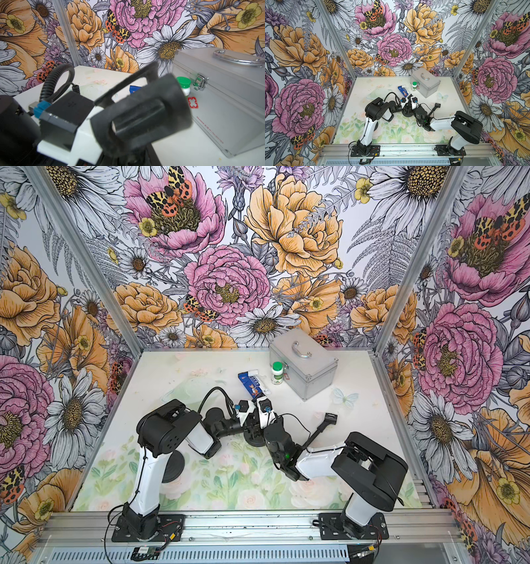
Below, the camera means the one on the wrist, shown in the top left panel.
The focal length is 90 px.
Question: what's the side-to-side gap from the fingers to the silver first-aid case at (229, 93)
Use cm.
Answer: 19.9 cm to the right

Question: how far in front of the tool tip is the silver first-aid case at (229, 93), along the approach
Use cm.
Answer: 10.0 cm

